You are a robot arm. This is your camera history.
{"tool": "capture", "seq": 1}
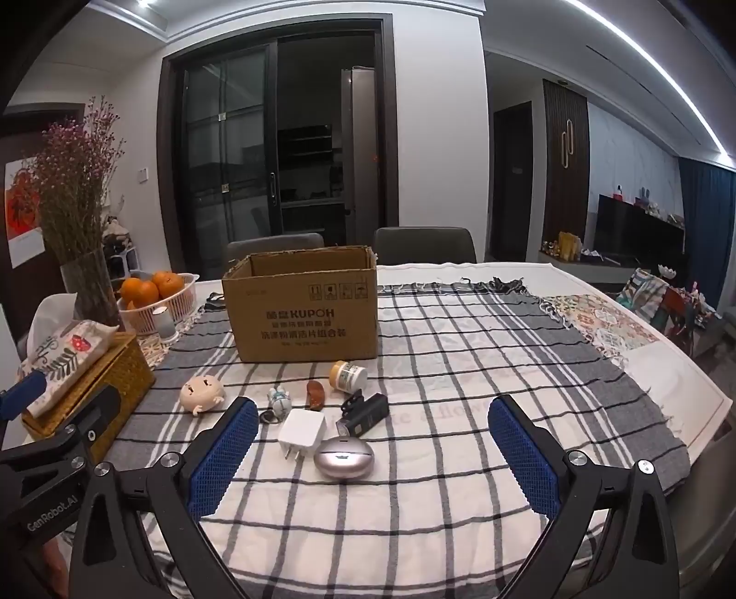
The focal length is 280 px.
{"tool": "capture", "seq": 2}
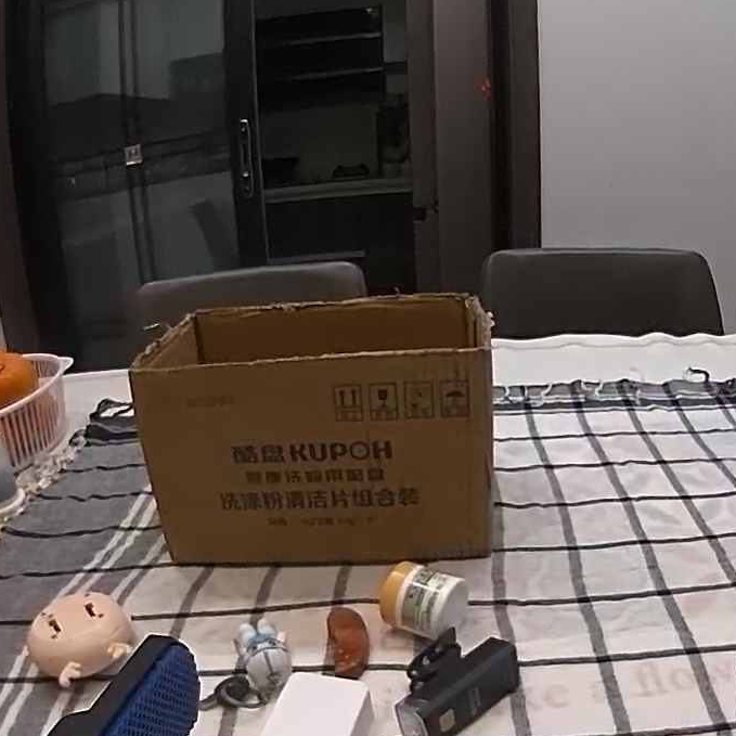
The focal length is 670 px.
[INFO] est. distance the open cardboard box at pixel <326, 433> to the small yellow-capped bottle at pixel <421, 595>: 11.4 cm
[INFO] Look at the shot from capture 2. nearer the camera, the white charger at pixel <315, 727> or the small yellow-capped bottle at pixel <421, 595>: The white charger
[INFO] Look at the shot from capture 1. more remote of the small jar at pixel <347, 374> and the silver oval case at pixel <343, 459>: The small jar
